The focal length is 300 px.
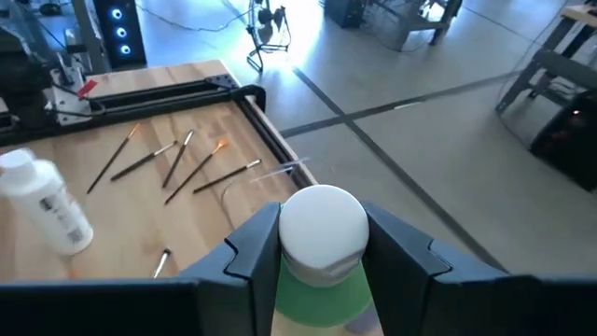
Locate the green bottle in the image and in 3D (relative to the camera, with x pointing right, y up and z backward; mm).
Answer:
(321, 279), at (8, -35, -91)

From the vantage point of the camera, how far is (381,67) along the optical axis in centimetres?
277.9

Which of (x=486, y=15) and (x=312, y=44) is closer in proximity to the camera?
(x=312, y=44)

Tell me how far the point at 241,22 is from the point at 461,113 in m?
2.17

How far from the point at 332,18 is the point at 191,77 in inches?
119.92

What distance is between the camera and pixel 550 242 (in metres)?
1.67

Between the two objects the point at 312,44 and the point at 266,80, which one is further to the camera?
the point at 312,44

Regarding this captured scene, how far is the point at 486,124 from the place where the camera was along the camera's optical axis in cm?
239.0

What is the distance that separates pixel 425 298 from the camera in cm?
6.1

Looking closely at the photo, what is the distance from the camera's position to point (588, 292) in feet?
0.11

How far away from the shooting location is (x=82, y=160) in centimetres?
51.1

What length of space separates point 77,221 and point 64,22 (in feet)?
7.99

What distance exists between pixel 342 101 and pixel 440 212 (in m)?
1.07

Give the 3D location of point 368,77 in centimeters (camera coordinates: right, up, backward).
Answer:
(63.2, 75.5, -261.5)

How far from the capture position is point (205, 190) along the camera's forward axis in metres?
0.51

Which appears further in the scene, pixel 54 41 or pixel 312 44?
pixel 312 44

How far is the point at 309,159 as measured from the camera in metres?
1.81

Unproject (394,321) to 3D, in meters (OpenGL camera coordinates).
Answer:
(0.025, -0.040, -0.077)
